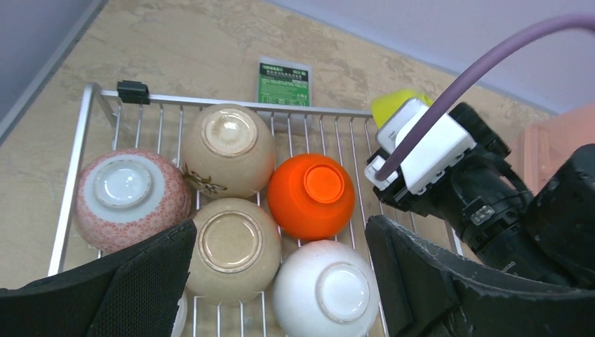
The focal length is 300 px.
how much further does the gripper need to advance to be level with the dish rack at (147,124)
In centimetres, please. The dish rack: 24.1 centimeters.
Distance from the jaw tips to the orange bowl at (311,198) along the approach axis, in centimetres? 11.6 centimeters along the approach axis.
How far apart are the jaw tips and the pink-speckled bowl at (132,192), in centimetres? Distance is 19.5 centimeters.
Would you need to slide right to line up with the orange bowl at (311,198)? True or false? true
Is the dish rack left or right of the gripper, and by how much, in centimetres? 20.3 centimeters to the left or so.
